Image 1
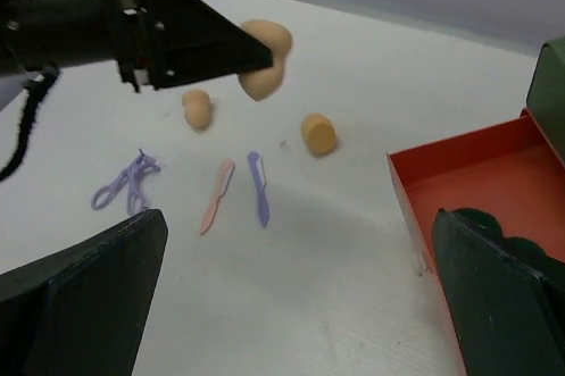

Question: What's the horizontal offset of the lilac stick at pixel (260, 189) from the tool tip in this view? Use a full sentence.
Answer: Taken left-right from the claw, the lilac stick at pixel (260, 189) is located 4.4 cm left.

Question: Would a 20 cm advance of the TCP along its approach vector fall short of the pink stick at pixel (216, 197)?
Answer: yes

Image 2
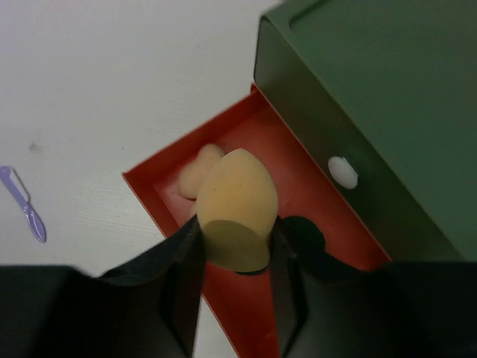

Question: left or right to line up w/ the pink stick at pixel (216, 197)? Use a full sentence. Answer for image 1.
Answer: The lateral correction needed for the pink stick at pixel (216, 197) is to the left.

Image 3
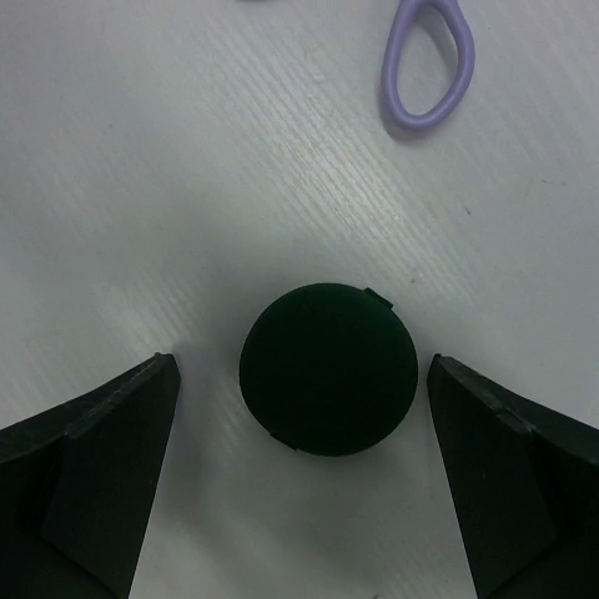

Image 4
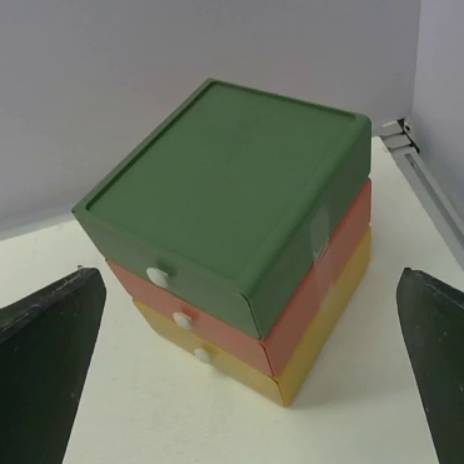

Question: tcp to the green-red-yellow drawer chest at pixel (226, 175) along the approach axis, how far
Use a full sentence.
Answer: In the gripper's forward direction, the gap from the tips to the green-red-yellow drawer chest at pixel (226, 175) measures 21.0 cm.

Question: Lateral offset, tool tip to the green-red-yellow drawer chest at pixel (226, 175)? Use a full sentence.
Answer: In the left-right direction, the green-red-yellow drawer chest at pixel (226, 175) is displaced from the claw by 1.8 cm left.

